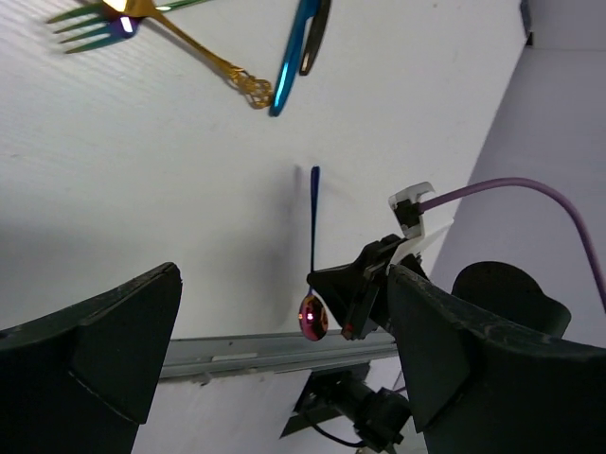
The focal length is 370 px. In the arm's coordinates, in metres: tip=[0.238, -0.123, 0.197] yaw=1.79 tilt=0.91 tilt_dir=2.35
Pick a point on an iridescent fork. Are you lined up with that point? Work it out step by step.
Iridescent fork: at (116, 27)
Going straight down, the gripper lands at: (100, 177)
Gap right in the image ≈ 0.029 m
Gap up in the image ≈ 0.095 m
Image right, in the arm's axes = (cos(yaw), sin(yaw)) = (cos(1.79), sin(1.79)) = (-0.217, 0.976)
Image up, in the arm's axes = (-sin(yaw), cos(yaw)) = (-0.976, -0.217)
Move = gap right · image right + gap up · image up = 0.029 · (-0.217, 0.976) + 0.095 · (-0.976, -0.217) = (-0.099, 0.008) m
Target = tip + move = (0.238, -0.123) + (-0.099, 0.008) = (0.139, -0.115) m
Length of the move = √((-0.099)² + 0.008²) = 0.099 m
Lined up (within 0.02 m)? 0.099 ≥ 0.02, so no
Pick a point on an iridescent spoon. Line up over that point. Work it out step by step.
Iridescent spoon: at (312, 312)
Going straight down, the gripper lands at: (100, 177)
Gap right in the image ≈ 0.176 m
Gap up in the image ≈ -0.194 m
Image right, in the arm's axes = (cos(yaw), sin(yaw)) = (cos(1.79), sin(1.79)) = (-0.217, 0.976)
Image up, in the arm's axes = (-sin(yaw), cos(yaw)) = (-0.976, -0.217)
Move = gap right · image right + gap up · image up = 0.176 · (-0.217, 0.976) + (-0.194) · (-0.976, -0.217) = (0.151, 0.214) m
Target = tip + move = (0.238, -0.123) + (0.151, 0.214) = (0.389, 0.091) m
Length of the move = √(0.151² + 0.214²) = 0.262 m
Lined up before moving (within 0.02 m)? 0.262 ≥ 0.02, so no
